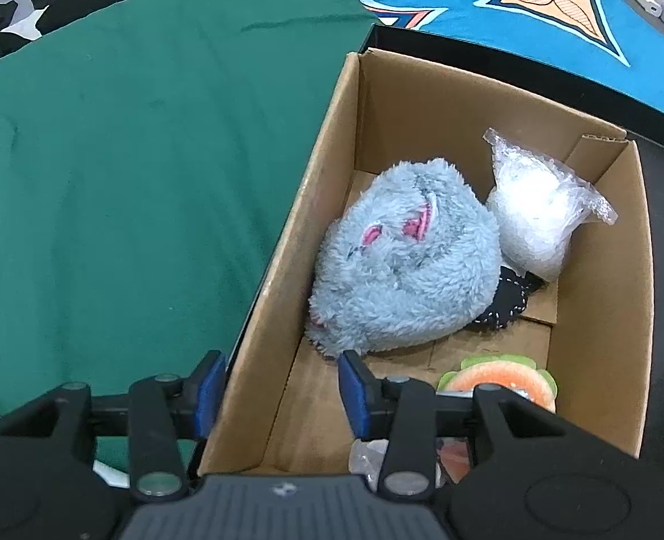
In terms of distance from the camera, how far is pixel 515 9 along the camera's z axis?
1.164 ft

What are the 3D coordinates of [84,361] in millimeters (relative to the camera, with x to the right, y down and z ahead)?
(-154, 59, 229)

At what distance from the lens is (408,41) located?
294 millimetres

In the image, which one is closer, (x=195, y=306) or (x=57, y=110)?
(x=195, y=306)

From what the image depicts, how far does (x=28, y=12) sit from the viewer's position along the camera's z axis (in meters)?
1.149

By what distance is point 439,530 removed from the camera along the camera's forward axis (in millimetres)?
51

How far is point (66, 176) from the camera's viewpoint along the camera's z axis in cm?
28.9

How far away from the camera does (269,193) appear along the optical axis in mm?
273

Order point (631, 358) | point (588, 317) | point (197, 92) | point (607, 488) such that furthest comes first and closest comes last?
point (197, 92) → point (588, 317) → point (631, 358) → point (607, 488)

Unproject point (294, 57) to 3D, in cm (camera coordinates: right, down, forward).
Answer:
(-2.8, -18.0, 32.7)

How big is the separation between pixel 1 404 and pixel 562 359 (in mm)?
352

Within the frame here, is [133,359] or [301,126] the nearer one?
[133,359]

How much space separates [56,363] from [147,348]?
69 millimetres

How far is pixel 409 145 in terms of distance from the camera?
8.91 inches

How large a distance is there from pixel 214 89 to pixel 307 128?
92mm

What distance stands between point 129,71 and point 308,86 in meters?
0.177

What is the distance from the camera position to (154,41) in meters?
0.348

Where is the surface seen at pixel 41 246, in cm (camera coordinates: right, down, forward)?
(-21.7, -1.7, 26.4)

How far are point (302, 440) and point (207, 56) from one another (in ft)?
1.055

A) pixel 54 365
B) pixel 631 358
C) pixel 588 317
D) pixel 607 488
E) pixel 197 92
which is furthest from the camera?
pixel 197 92

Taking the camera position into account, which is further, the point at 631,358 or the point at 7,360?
the point at 7,360

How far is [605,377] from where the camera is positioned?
0.509 feet

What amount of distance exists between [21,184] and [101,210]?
104 mm
